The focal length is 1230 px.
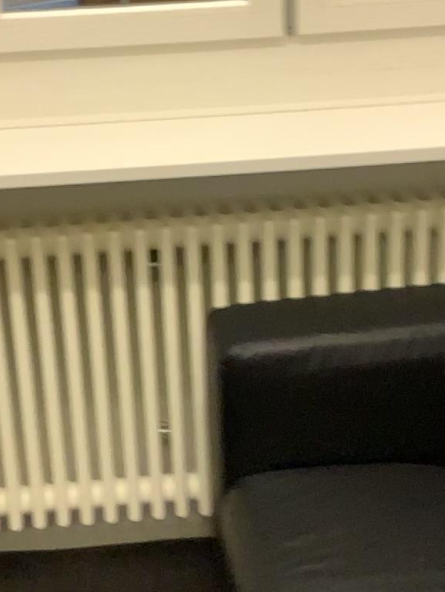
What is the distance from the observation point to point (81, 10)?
2.26m

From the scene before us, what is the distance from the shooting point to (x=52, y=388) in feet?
7.54

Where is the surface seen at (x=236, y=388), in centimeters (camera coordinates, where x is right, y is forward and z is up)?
(2, 196, -15)

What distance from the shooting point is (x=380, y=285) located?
223cm

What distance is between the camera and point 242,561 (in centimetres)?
184

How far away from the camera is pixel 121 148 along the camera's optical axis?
209cm

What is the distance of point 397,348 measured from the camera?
1959mm

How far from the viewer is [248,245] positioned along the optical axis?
2215 millimetres

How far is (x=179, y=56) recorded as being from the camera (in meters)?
2.28

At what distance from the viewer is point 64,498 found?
2348 millimetres

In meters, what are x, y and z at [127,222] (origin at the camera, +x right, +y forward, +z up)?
(-0.17, 2.19, 0.13)
